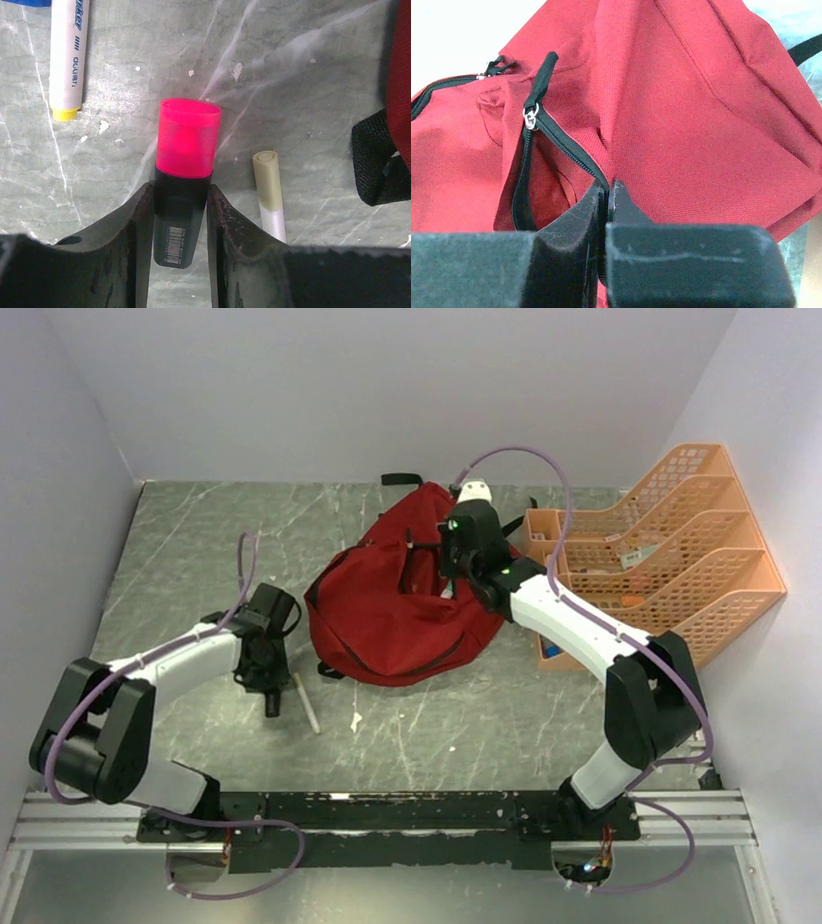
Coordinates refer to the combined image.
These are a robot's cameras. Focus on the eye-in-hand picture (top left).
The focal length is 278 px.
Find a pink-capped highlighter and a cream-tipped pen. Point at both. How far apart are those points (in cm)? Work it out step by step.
Pink-capped highlighter: pixel (188, 138), depth ≈ 11.4 cm
Cream-tipped pen: pixel (269, 193), depth ≈ 14.5 cm
Gap across the image ≈ 5.0 cm
Depth gap = 14.5 - 11.4 = 3.1 cm
Total distance = sqrt(gap across the image^2 + depth gap^2) = sqrt(5.0^2 + 3.1^2) = 5.9 cm
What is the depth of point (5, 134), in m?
0.136
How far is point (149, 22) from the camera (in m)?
0.110
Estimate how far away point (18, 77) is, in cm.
12.1
